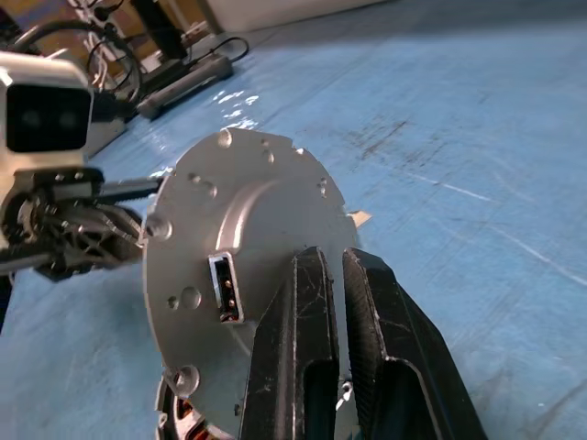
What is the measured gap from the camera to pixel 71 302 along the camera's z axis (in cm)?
32.9

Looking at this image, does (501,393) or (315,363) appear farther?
(501,393)

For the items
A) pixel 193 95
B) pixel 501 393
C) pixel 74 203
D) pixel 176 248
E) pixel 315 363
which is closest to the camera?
pixel 315 363

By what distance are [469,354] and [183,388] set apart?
4.70 inches

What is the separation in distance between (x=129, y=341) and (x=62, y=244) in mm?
100

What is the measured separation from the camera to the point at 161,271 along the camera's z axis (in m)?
0.084

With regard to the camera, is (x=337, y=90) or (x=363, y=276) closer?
(x=363, y=276)

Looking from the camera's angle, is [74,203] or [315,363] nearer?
[315,363]

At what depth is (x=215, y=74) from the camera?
0.693 m

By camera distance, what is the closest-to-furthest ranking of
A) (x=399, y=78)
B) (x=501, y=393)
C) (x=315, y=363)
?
(x=315, y=363), (x=501, y=393), (x=399, y=78)

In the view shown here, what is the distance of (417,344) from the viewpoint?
6.4 centimetres

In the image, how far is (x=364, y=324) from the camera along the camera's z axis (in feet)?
0.240

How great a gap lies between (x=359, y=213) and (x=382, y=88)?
18.3 cm

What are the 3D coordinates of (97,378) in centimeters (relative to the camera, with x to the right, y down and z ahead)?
(-13.0, 10.6, 24.1)

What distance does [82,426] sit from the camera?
0.217 metres

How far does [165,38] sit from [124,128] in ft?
0.721

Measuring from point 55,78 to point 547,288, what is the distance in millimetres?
253

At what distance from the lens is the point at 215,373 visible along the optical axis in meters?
0.088

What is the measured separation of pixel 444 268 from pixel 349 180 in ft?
0.362

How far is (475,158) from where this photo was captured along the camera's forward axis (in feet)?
0.756

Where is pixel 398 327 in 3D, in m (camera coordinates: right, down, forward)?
(0.020, 0.020, 0.067)

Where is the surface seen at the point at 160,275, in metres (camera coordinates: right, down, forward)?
(-0.030, 0.013, 0.084)

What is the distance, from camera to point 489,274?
16.9cm
